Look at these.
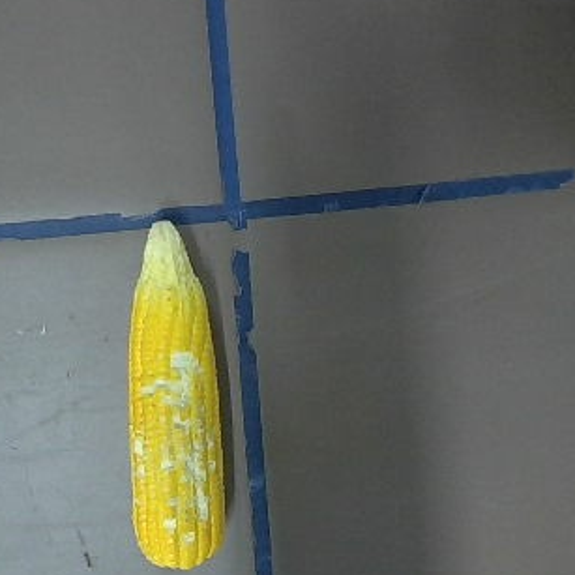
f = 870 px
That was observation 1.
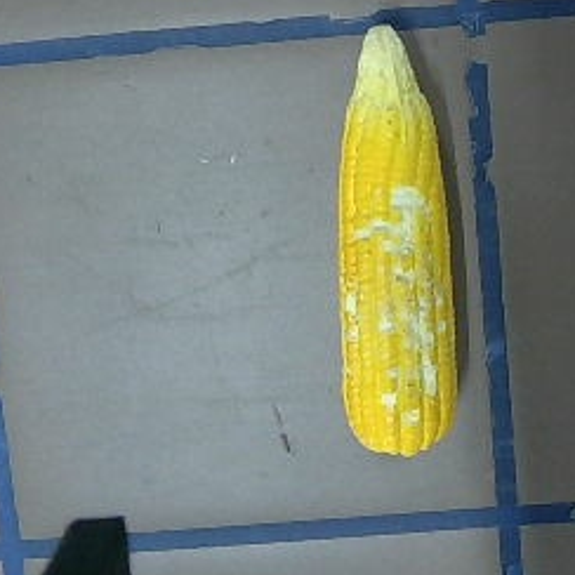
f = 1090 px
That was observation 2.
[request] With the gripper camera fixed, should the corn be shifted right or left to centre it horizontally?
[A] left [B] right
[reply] [A]
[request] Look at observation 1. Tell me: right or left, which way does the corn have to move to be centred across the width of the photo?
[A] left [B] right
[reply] [B]
